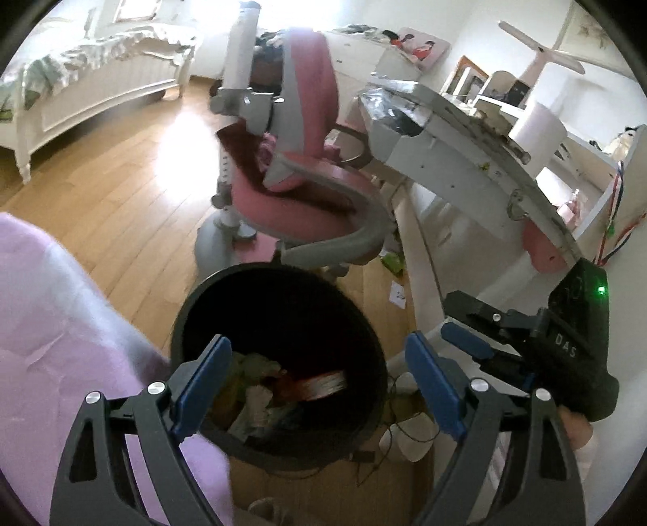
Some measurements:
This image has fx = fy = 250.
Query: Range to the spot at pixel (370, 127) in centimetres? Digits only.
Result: 34.5
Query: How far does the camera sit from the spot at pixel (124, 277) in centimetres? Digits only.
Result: 70.1
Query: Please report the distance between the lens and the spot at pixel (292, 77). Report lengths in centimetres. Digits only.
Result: 34.2
